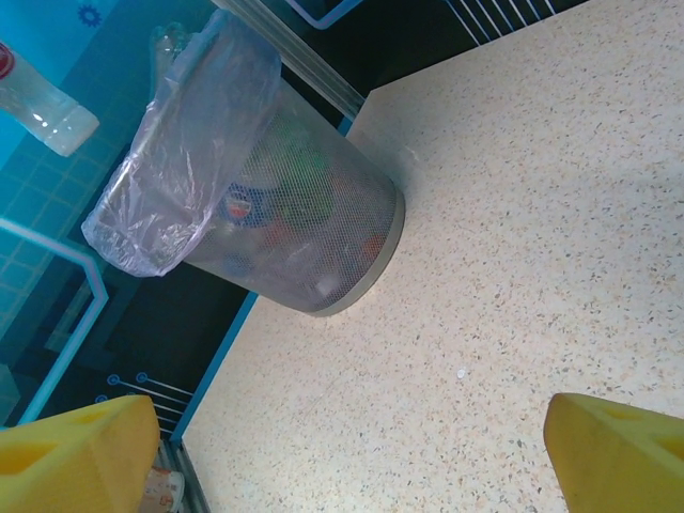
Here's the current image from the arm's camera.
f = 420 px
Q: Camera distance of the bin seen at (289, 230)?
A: 0.427 m or so.
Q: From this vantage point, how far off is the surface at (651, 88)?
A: It's about 0.334 m away.
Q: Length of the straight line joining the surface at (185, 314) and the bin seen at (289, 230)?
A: That's roughly 0.398 m.
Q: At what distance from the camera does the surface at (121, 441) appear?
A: Around 0.080 m.
